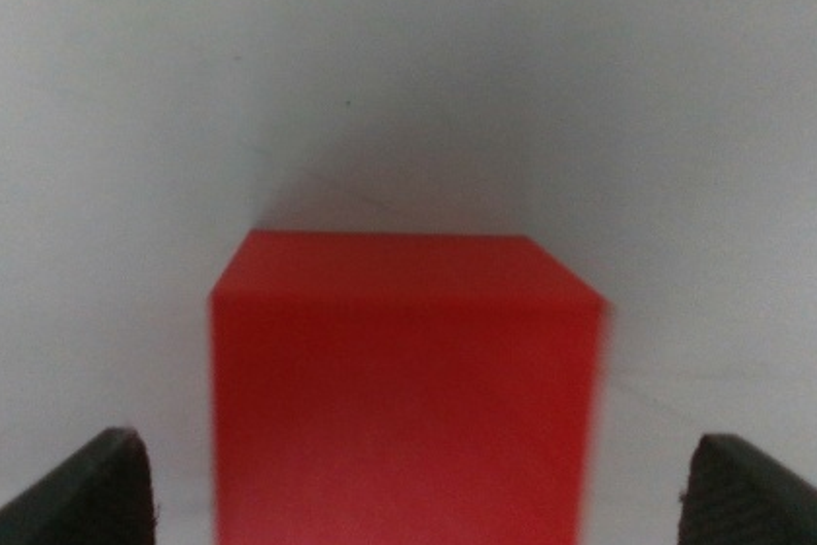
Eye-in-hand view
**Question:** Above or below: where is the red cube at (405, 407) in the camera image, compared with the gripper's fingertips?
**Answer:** above

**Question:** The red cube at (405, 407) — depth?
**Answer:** 0.109m

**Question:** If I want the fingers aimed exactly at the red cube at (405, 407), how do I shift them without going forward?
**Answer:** 0.001m to the left, then 0.017m up

